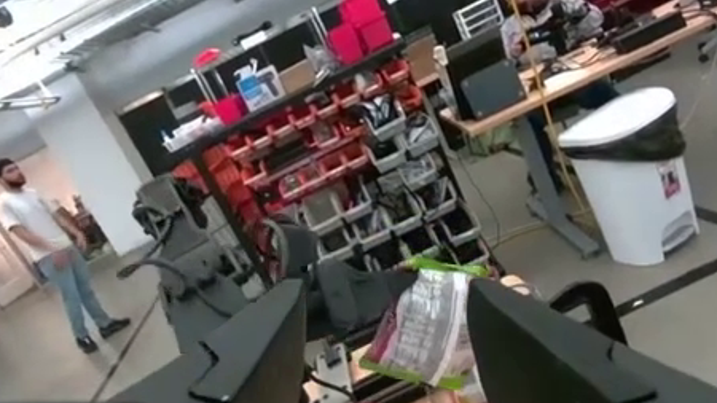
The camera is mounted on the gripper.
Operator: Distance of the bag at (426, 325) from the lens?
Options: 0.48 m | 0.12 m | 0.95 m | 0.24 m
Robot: 0.48 m
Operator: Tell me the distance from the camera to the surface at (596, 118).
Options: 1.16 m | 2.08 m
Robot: 2.08 m
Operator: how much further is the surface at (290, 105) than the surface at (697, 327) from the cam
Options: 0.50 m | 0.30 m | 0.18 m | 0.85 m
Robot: 0.50 m
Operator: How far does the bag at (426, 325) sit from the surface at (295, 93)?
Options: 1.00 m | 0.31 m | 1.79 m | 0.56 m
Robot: 1.79 m
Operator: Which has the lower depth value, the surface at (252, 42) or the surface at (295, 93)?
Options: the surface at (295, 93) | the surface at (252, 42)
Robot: the surface at (295, 93)
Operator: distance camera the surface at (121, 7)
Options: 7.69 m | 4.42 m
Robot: 4.42 m
